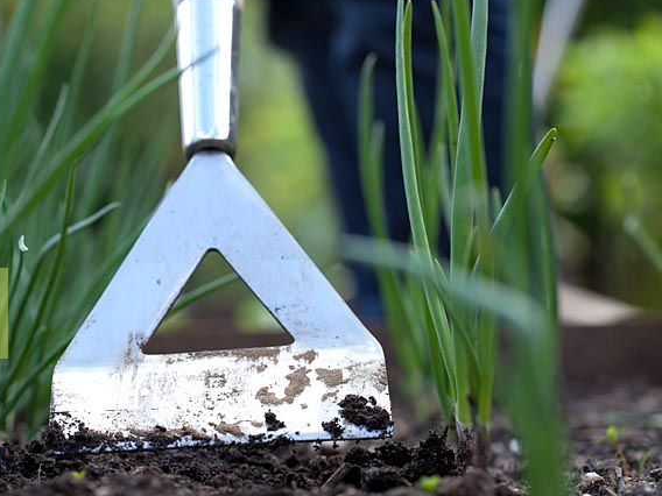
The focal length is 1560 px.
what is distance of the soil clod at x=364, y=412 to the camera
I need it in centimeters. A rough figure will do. 64
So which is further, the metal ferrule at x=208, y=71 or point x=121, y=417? metal ferrule at x=208, y=71
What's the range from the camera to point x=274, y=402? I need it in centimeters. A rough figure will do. 66
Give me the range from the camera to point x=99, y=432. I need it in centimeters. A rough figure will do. 65
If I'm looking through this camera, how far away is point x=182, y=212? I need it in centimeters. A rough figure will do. 70
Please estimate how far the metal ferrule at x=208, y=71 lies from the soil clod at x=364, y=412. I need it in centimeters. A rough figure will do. 20
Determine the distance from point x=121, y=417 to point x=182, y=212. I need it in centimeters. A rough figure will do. 10
